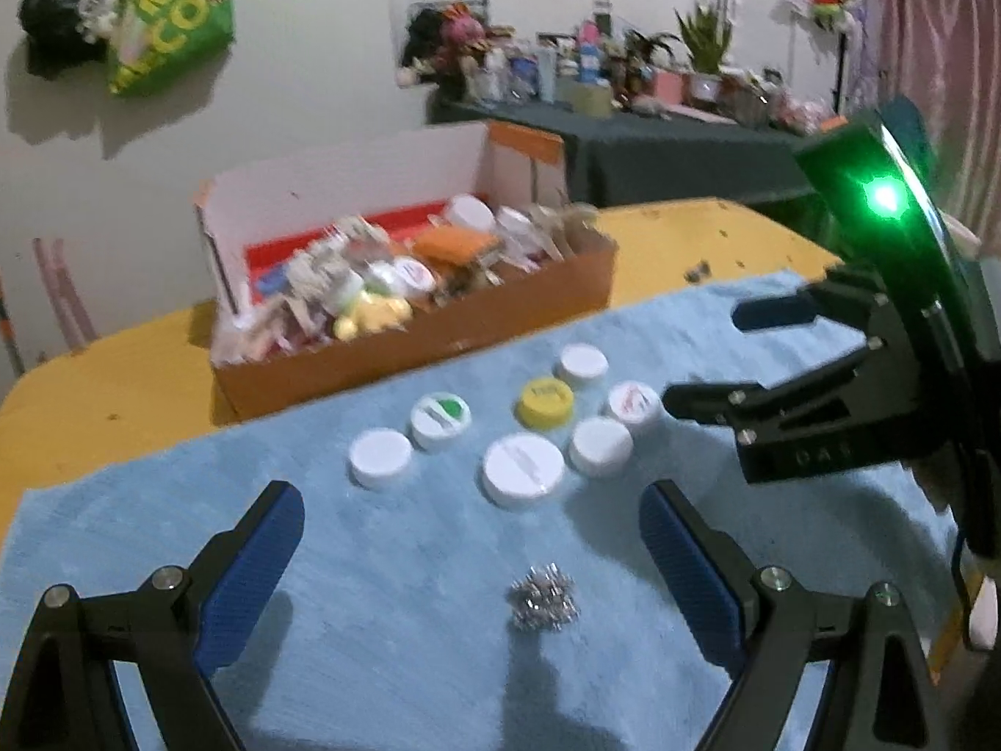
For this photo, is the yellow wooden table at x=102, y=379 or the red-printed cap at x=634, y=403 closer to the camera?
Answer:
the red-printed cap
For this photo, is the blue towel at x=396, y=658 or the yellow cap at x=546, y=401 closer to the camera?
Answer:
the blue towel
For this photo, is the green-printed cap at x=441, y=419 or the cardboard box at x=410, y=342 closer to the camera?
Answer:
the green-printed cap
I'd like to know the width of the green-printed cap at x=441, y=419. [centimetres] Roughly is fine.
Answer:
3 centimetres
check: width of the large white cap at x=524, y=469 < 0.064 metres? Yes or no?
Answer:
yes
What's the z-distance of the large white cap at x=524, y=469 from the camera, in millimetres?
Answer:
202 millimetres
